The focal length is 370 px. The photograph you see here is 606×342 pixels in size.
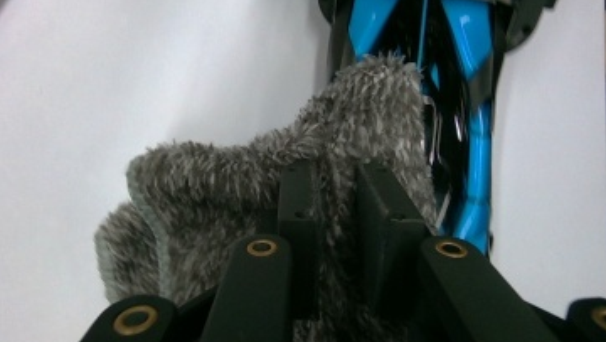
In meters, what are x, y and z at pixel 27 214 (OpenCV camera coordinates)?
(-0.121, 0.019, 0.159)

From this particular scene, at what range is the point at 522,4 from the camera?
13.2 cm

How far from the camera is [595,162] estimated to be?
0.492ft

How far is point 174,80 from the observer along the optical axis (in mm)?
169

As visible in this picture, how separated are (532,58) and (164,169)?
0.532 feet

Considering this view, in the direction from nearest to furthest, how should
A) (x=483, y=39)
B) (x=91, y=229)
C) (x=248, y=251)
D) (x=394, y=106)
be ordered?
(x=248, y=251), (x=394, y=106), (x=483, y=39), (x=91, y=229)

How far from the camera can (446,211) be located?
0.123 meters

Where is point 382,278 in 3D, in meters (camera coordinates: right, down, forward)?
(0.016, 0.022, 0.074)

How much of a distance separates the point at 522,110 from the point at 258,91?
4.55 inches

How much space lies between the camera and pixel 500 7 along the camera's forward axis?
13.6 cm

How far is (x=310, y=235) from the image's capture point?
7.1 cm

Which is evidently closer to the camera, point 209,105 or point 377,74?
point 377,74

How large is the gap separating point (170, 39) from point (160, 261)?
12.2cm

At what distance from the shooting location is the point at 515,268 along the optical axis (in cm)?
14.3

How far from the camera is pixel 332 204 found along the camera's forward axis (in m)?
0.089

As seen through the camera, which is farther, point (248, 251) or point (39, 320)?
point (39, 320)

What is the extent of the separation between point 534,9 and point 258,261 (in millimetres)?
136

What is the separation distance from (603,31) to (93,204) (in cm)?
24.0

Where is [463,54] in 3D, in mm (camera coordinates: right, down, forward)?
(59, -43, 134)

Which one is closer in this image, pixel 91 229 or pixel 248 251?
pixel 248 251

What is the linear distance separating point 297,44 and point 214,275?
0.389 feet

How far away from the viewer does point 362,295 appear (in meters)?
0.084

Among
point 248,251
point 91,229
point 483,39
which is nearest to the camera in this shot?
point 248,251
